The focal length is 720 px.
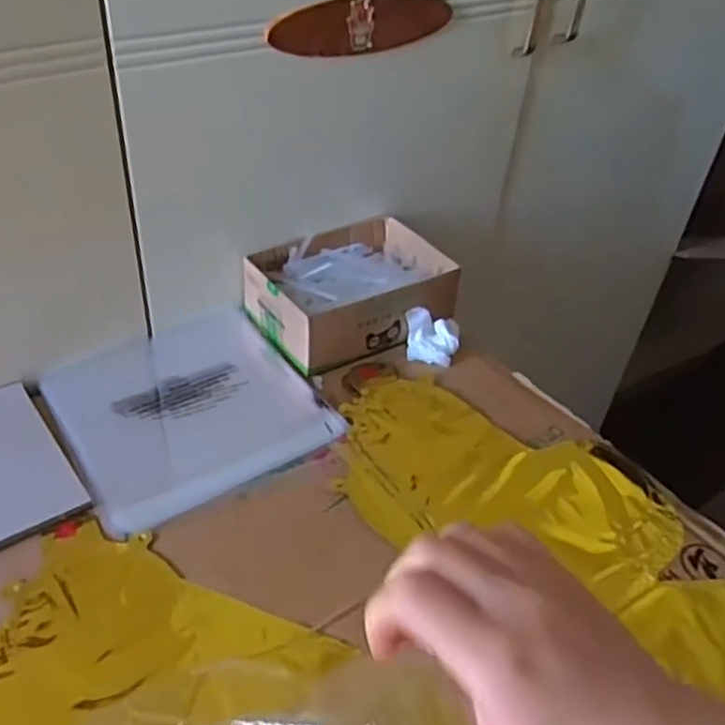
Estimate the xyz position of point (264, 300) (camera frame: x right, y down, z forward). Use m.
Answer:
(-0.096, -0.061, 0.705)

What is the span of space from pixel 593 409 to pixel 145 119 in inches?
45.11

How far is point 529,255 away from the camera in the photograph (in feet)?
4.672

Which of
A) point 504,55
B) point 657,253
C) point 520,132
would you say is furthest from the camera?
point 657,253

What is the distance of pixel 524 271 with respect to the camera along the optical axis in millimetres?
1430

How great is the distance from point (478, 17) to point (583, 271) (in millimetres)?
773

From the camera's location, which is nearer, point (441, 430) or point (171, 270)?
point (441, 430)

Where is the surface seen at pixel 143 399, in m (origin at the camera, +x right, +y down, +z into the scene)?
(-0.197, 0.033, 0.642)

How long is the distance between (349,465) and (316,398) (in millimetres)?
80

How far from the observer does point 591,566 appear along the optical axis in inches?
22.33

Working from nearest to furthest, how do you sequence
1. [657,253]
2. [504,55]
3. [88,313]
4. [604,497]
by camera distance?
1. [604,497]
2. [88,313]
3. [504,55]
4. [657,253]

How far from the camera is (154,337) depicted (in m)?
0.733

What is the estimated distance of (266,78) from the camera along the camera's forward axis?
725mm

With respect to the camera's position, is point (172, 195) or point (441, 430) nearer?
point (441, 430)

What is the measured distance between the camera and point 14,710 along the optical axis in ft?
1.432

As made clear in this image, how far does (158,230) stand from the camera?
0.728m

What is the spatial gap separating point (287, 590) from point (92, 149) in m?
0.445

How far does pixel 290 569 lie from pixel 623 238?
106.8 centimetres

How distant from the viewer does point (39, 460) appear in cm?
58.3

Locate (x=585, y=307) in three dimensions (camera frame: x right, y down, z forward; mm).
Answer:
(443, -110, 1453)

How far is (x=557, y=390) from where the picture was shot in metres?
1.542

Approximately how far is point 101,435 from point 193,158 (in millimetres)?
302

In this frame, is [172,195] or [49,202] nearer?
[49,202]
